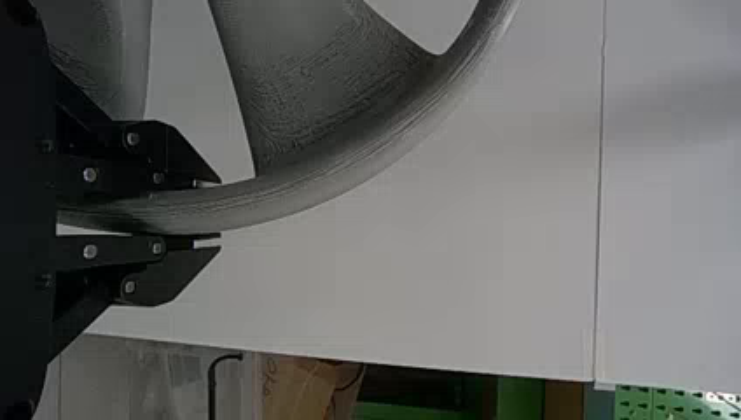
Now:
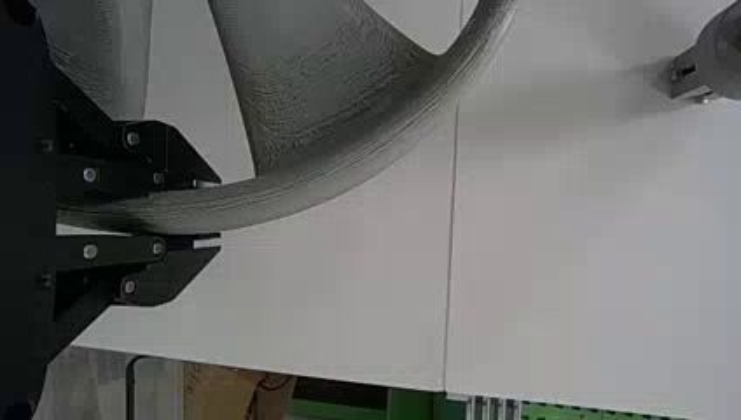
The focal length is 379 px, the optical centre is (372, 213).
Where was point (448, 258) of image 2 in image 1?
[595, 254]
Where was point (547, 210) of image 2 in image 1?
[695, 208]
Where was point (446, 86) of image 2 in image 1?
moved
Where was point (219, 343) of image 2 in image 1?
[362, 341]
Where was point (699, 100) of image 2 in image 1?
out of view
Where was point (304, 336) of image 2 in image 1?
[451, 332]
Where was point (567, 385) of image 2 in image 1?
[719, 377]
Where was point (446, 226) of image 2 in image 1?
[593, 224]
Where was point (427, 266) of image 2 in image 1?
[574, 263]
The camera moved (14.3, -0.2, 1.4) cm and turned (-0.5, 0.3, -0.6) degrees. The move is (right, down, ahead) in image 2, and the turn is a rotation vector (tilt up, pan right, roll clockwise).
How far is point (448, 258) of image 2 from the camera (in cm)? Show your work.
Same point in image 1: (595, 254)
Lens distortion: small
Without the rotation = (595, 254) rotated by (0.5, -0.3, 0.6) degrees = (592, 253)
Disparity in x = 592 - 448 = 144 px
Pixels from centre = 592 - 372 = 220 px
Depth = (focal length * move right - pixels from centre * move ahead) / disparity = (379 * 14.3 - 220 * 1.4) / 144 = (5419.7 - 308) / 144 = 5111.7 / 144 = 35.5 cm
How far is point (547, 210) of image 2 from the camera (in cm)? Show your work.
Same point in image 1: (695, 208)
Lens distortion: small
Without the rotation = (695, 208) rotated by (0.5, -0.3, 0.6) degrees = (692, 208)
Disparity in x = 692 - 547 = 145 px
Pixels from centre = 692 - 372 = 320 px
Depth = (focal length * move right - pixels from centre * move ahead) / disparity = (379 * 14.3 - 320 * 1.4) / 145 = (5419.7 - 448) / 145 = 4971.7 / 145 = 34.3 cm
